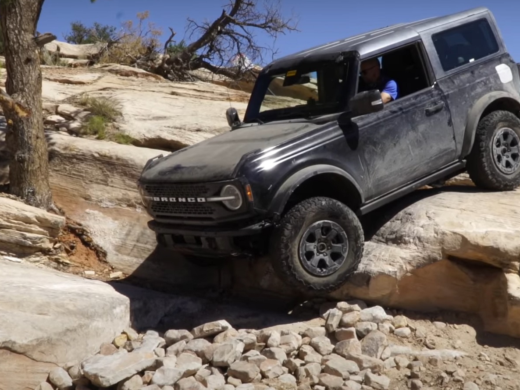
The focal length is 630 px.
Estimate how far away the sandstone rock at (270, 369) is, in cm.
458.2
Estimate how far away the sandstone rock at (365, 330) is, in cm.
512.9
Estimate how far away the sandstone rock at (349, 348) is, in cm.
488.7
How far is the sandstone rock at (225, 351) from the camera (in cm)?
475.4
